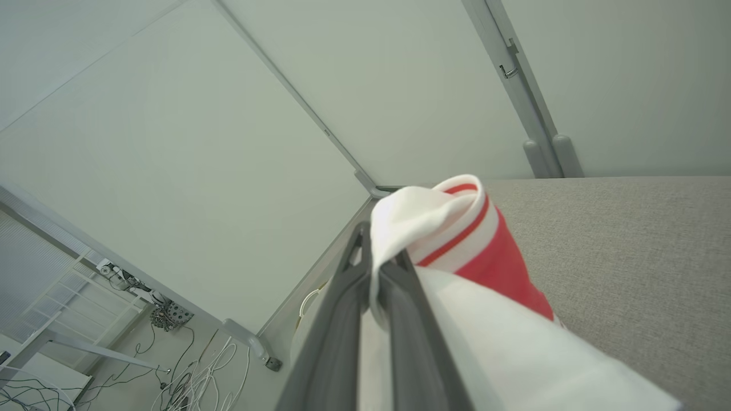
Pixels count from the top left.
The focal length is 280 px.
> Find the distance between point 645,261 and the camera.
23.7 centimeters.
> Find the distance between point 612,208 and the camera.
29.3 centimeters.
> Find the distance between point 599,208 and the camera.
30.2 centimeters.
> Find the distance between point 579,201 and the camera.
32.5 centimeters.
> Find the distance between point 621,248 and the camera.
25.9 centimeters.
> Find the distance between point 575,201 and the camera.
32.8 centimeters.
